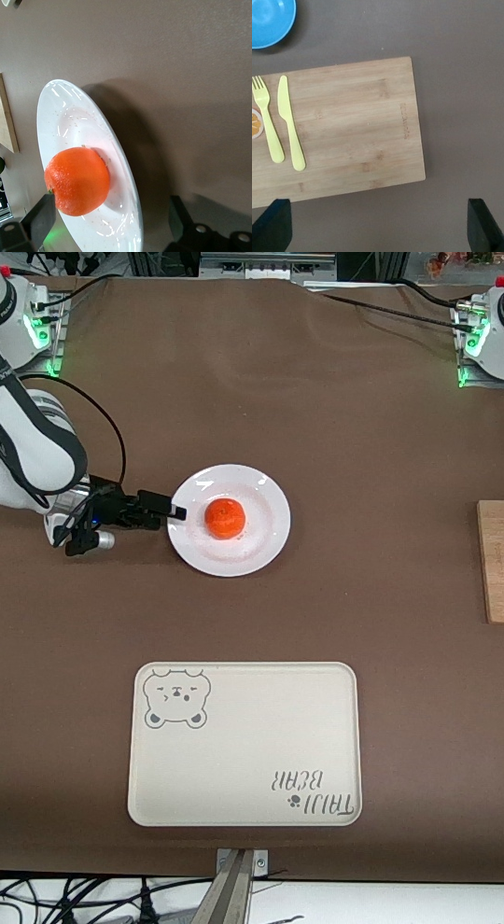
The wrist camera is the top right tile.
> 9 inches forward along the gripper axis — would that still leave it short of the cutting board at column 350, row 127? (Y/N)
Y
> Check: the cutting board at column 350, row 127 lies to the left of the end effector? (Y/N)
Y
